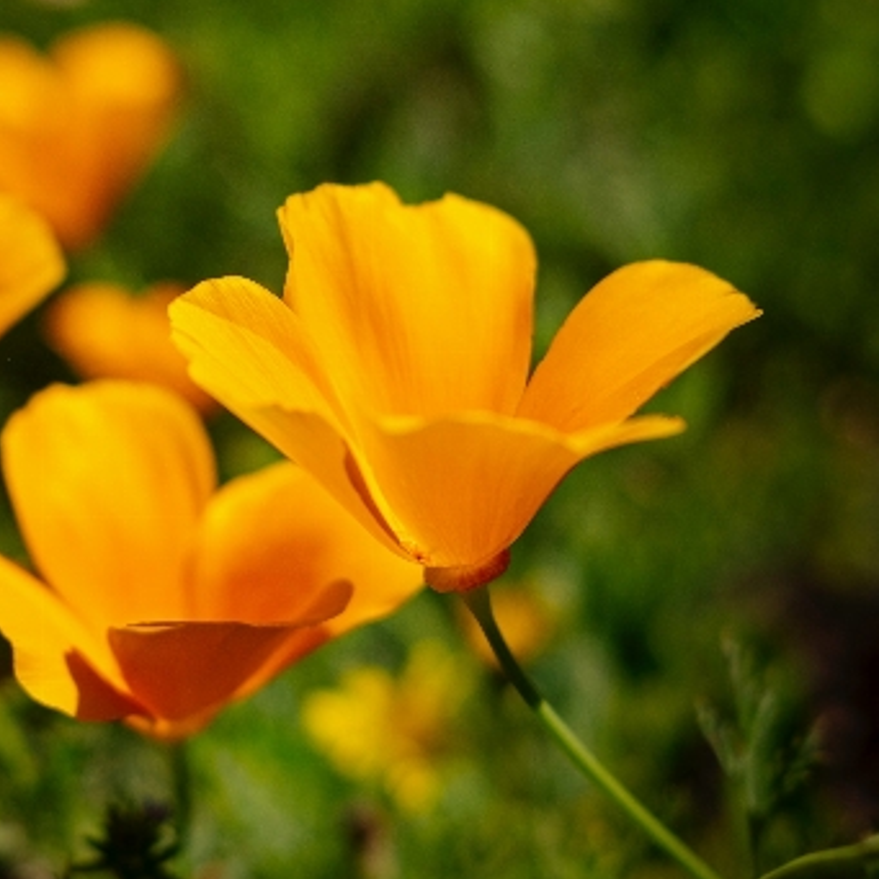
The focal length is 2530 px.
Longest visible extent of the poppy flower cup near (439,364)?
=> 52 mm
